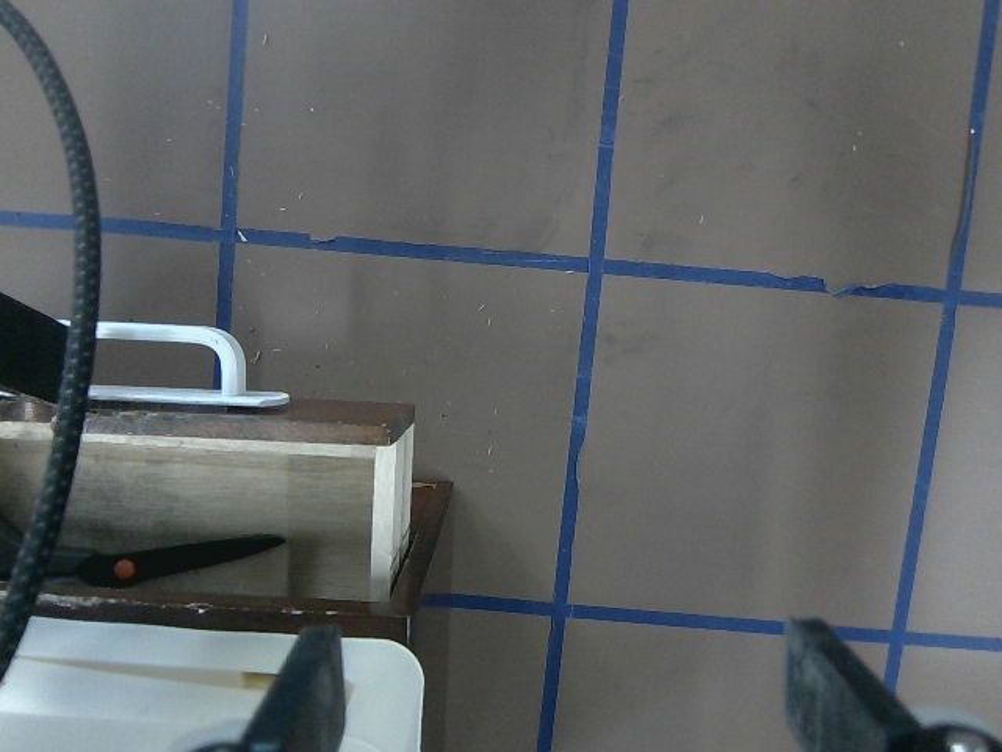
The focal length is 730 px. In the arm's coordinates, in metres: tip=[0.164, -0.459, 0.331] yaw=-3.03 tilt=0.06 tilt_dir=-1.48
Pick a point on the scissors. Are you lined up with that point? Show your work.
Scissors: at (105, 571)
Going straight down, the gripper lands at: (526, 441)
Error right in the image ≈ -0.208 m
Error up in the image ≈ -0.040 m
Image right, in the arm's axes = (cos(yaw), sin(yaw)) = (cos(-3.03), sin(-3.03)) = (-0.994, -0.111)
Image up, in the arm's axes = (-sin(yaw), cos(yaw)) = (0.111, -0.994)
Move = error right × image right + error up × image up = -0.208 × (-0.994, -0.111) + (-0.040) × (0.111, -0.994) = (0.202, 0.063) m
Goal = tip + move = (0.164, -0.459) + (0.202, 0.063) = (0.366, -0.396) m
Length of the move = √(0.202² + 0.063²) = 0.212 m
Lined up (within 0.02 m)? 0.212 ≥ 0.02, so no
